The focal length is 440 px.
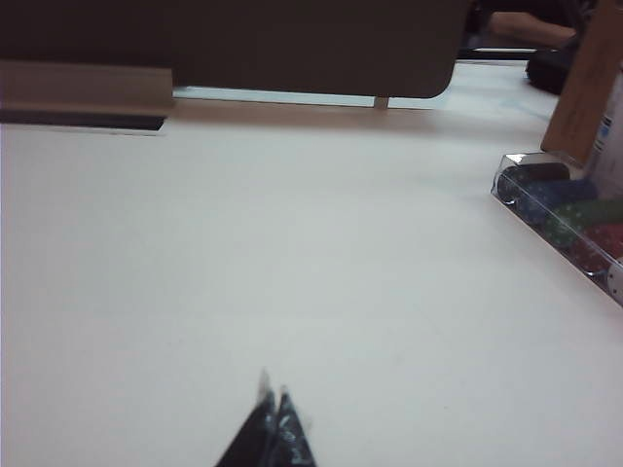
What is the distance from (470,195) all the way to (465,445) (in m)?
0.31

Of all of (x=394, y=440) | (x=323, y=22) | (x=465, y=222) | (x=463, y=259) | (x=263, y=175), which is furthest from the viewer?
(x=323, y=22)

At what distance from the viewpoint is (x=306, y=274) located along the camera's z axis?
1.188ft

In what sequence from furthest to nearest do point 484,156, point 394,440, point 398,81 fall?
1. point 398,81
2. point 484,156
3. point 394,440

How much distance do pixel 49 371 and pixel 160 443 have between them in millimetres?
91

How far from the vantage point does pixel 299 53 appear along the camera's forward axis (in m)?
0.66

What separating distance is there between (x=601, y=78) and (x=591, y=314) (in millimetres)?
318

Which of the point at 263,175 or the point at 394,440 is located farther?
the point at 263,175

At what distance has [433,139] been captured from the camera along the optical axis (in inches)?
24.71

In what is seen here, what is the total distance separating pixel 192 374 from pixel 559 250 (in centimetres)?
34.2

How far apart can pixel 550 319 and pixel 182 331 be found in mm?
270

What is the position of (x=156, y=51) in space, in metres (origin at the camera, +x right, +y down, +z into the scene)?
(-0.234, -0.264, 0.649)

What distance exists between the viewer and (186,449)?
235mm

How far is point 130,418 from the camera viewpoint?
0.25 metres

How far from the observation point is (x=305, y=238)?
15.94 inches

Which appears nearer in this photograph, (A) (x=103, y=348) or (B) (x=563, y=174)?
(A) (x=103, y=348)

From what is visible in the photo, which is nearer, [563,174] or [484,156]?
[563,174]

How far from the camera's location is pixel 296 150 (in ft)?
1.87

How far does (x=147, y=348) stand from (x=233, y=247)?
4.81 inches

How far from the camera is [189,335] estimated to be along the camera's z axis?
30.1cm

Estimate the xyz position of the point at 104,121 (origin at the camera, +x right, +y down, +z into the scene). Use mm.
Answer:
(-289, -151, 606)

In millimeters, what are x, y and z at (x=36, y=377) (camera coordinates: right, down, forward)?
(-168, 88, 266)

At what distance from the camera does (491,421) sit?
0.853ft
